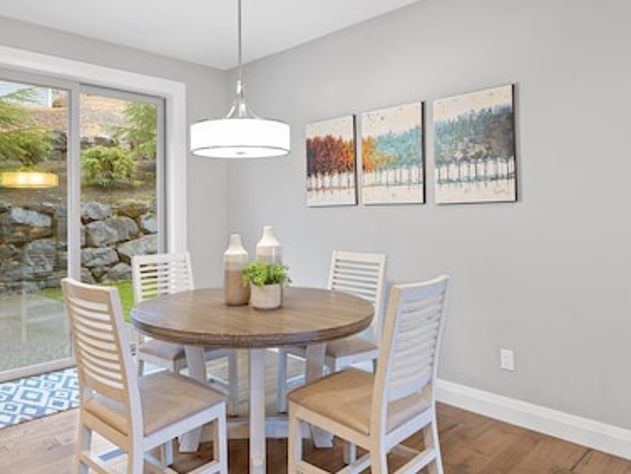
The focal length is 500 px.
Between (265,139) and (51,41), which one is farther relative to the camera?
(51,41)

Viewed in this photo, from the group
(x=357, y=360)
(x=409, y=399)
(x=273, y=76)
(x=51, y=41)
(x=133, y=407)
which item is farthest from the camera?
(x=273, y=76)

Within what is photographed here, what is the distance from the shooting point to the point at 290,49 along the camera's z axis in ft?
13.6

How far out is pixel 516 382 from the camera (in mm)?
3066

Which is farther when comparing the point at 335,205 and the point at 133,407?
the point at 335,205

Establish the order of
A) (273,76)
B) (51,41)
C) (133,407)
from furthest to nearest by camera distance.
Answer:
(273,76) → (51,41) → (133,407)

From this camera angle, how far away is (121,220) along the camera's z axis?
4.10 meters

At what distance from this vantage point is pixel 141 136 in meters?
4.23

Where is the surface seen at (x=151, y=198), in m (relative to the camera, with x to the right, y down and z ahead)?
(-1.48, -0.35, 4.34)

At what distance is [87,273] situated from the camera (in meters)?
3.86

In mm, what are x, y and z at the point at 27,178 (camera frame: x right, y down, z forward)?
(-2143, -436, 3487)

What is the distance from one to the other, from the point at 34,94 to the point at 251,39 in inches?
68.1

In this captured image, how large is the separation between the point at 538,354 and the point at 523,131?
125 cm

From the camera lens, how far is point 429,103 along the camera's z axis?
131 inches

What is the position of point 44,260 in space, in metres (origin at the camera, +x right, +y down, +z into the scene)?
(-2.06, 0.18, 3.62)

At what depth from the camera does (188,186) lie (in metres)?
4.43

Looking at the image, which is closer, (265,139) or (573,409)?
(265,139)

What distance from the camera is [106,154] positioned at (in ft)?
13.0

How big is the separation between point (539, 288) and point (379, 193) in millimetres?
1184

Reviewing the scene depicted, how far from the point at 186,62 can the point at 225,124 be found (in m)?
2.36

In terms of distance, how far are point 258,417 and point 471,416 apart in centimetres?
150

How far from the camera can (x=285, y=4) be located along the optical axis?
3.27 metres

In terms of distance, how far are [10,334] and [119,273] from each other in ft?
3.00
